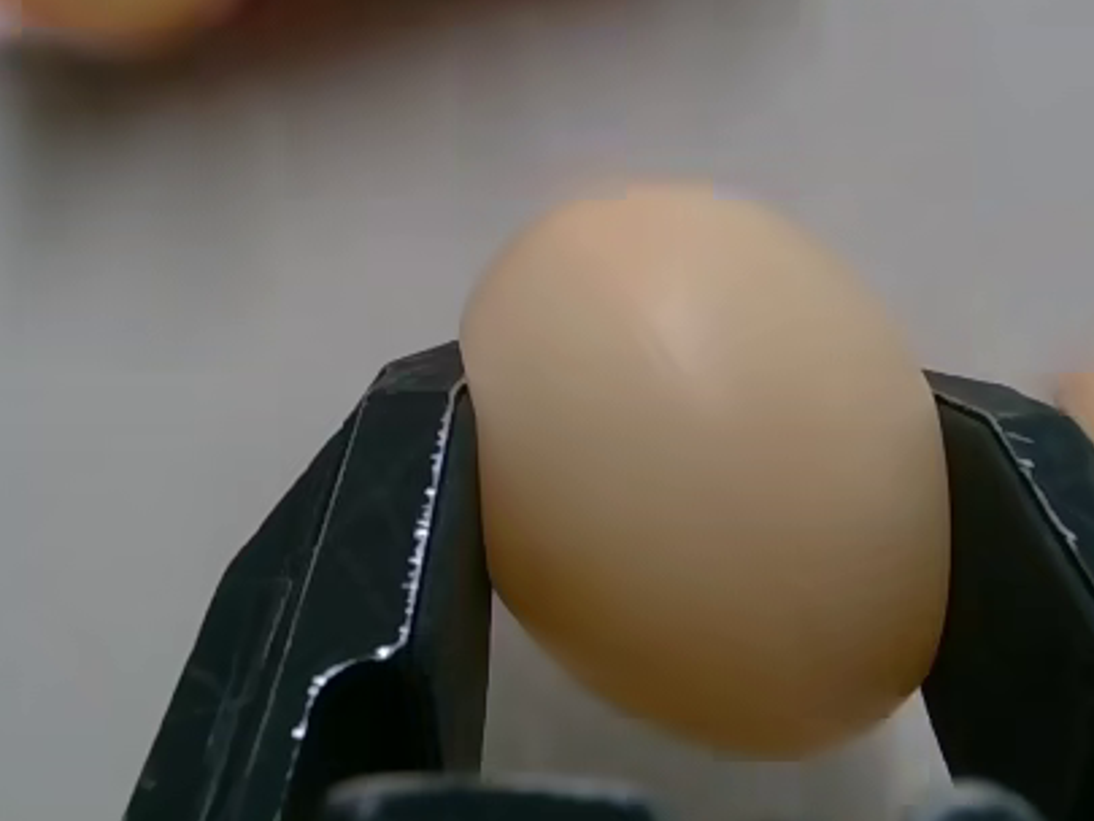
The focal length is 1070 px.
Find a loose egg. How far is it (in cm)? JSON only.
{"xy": [703, 463], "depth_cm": 7.2}
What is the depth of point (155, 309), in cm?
13.4
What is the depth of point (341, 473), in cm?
7.0
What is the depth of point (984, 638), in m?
0.07
